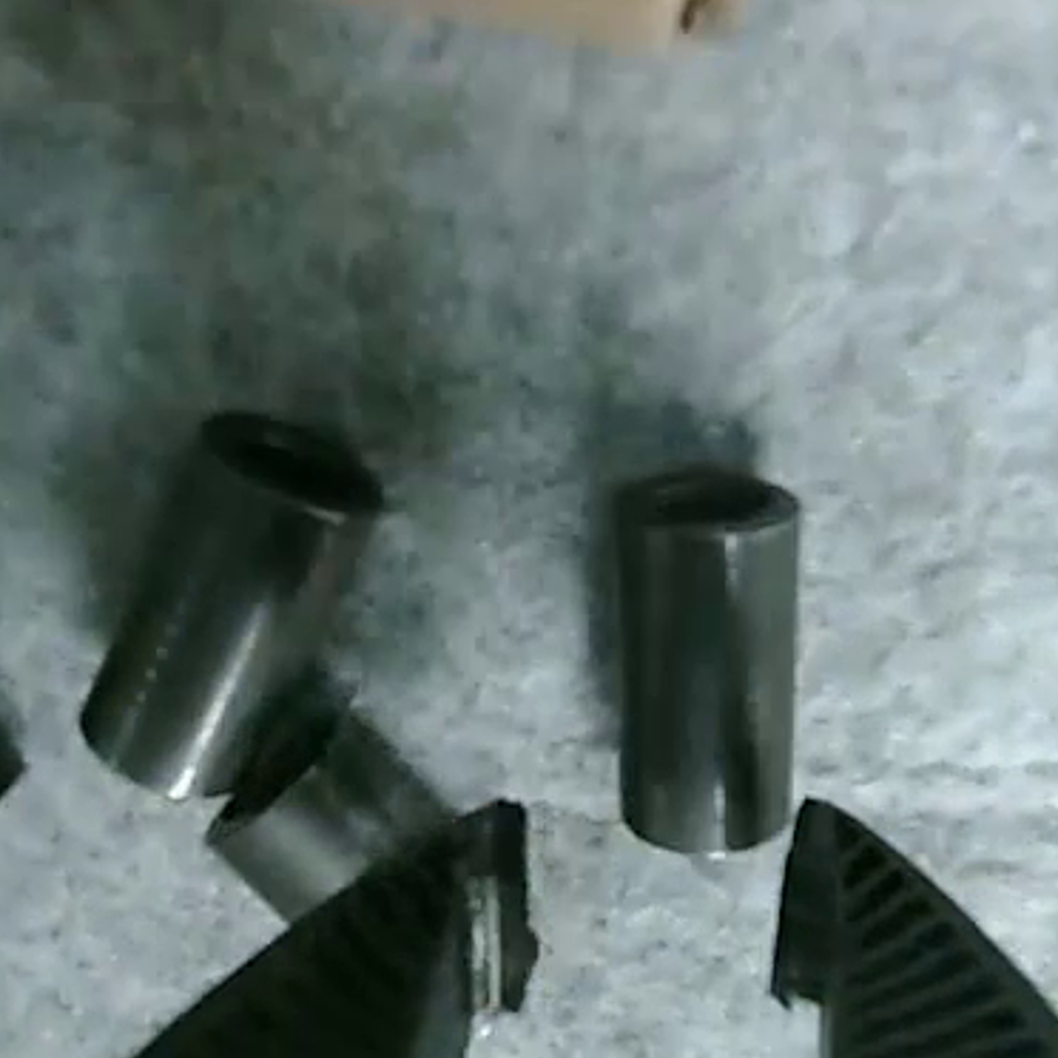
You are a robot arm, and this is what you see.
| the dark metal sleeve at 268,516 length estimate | 0.036 metres. |
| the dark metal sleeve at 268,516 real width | 0.017 metres. |
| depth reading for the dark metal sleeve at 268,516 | 0.112 metres. |
